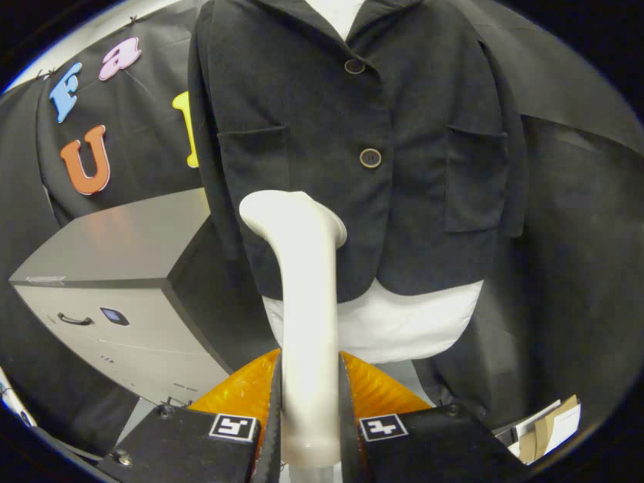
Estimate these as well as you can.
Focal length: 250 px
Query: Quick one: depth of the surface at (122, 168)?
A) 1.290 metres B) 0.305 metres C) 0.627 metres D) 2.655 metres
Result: C
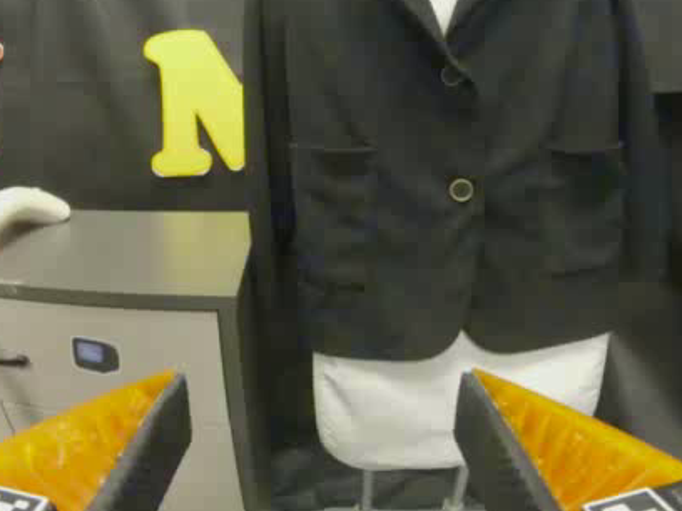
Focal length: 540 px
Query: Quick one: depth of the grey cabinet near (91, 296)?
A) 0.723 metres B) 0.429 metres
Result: B
